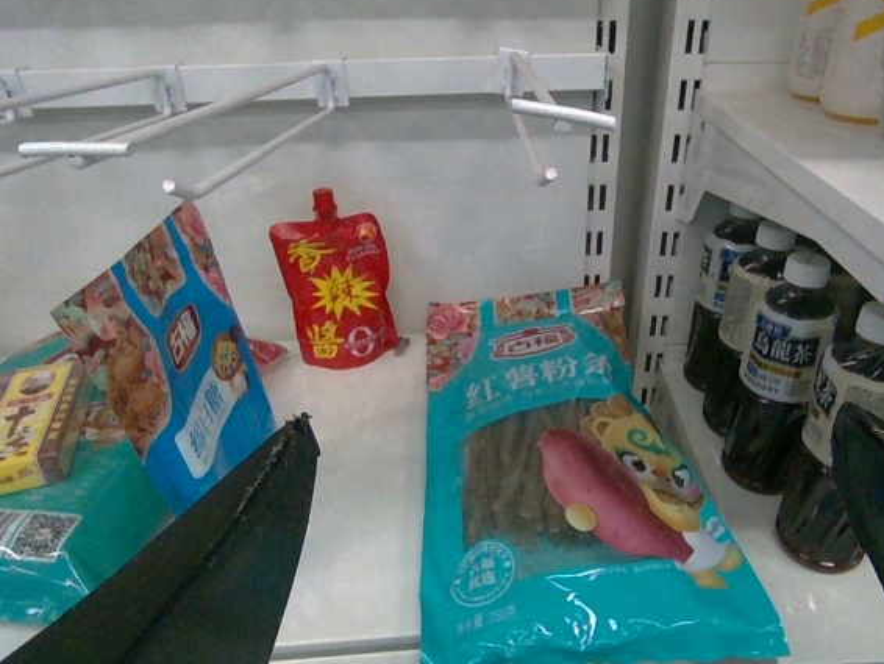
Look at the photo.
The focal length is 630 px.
Across and up/down, how far is the teal snack bag at (x=578, y=542) from where the TCP is pointing, in centimetres?
Answer: right 3.2, down 24.4
In this image, how far are the gripper's fingertips from the colourful packet at (x=153, y=328), in centimetres? Digits only.
Answer: 30.2
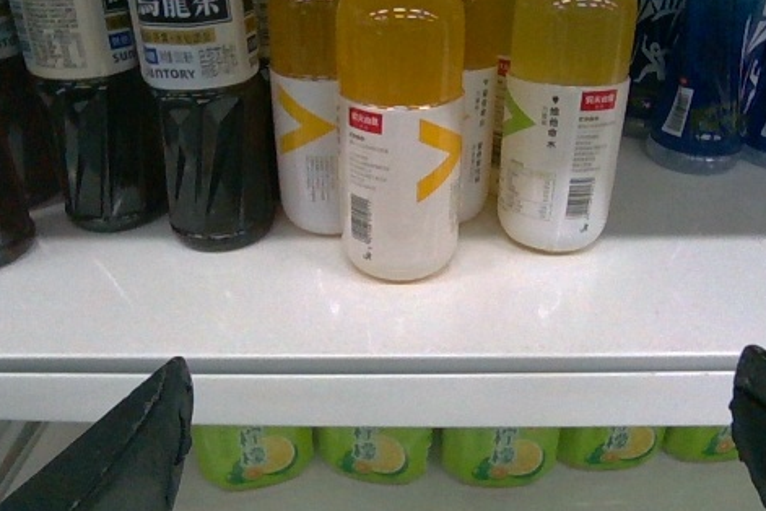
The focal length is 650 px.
Across and up/down, how far is the bottle at (x=399, y=17) from where the TCP is pointing, in centimetres?
Answer: left 1.3, up 0.5
